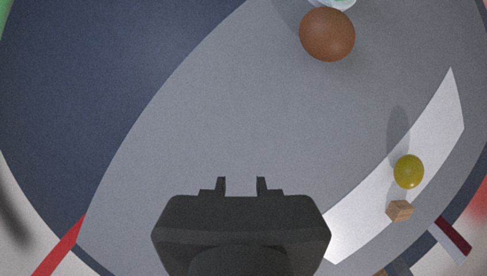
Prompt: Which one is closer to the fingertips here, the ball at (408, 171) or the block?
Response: ball

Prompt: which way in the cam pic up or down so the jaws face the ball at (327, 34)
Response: up

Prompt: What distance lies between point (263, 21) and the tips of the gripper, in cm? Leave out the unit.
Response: 21

